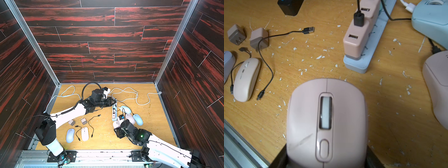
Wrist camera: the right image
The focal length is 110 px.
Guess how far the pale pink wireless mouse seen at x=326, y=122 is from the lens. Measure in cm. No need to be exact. 7 centimetres.
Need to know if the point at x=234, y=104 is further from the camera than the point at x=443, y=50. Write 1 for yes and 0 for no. 1
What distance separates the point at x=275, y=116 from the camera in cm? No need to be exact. 22 centimetres.
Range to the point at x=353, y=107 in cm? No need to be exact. 7 centimetres.
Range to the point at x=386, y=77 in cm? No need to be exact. 20 centimetres.
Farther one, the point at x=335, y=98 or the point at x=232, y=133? The point at x=232, y=133.
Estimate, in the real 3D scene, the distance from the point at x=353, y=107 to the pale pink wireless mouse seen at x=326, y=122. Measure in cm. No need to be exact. 2 centimetres.
